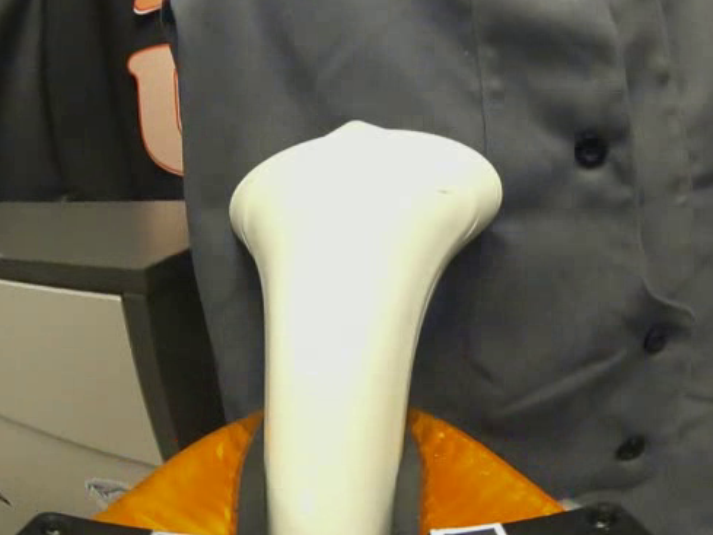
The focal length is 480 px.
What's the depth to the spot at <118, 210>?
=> Roughly 43.4 cm.
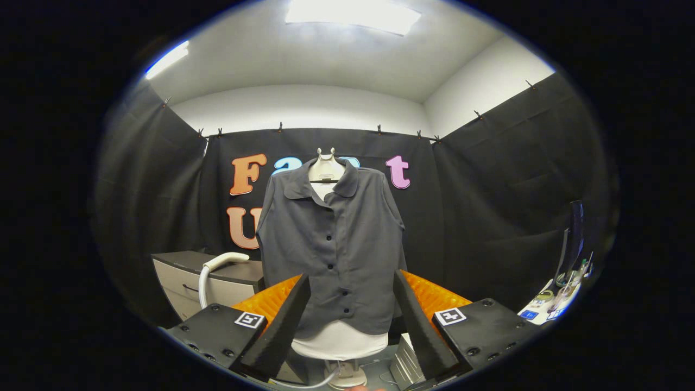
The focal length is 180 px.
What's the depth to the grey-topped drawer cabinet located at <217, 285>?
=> Roughly 37.6 cm.
